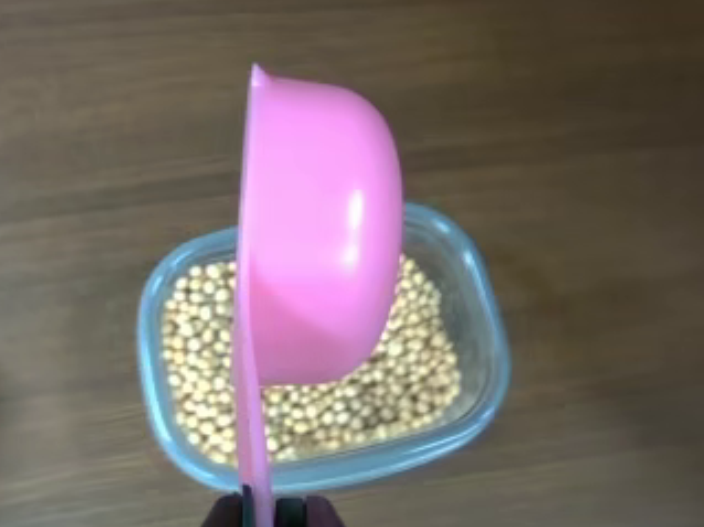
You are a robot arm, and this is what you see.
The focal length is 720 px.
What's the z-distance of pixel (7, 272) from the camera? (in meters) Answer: 0.377m
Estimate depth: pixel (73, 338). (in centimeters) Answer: 37.1cm
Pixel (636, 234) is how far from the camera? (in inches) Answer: 17.2in
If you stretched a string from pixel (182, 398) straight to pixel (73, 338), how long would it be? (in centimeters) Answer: 10.3cm
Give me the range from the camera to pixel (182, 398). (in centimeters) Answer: 30.4cm
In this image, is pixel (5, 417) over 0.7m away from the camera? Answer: no
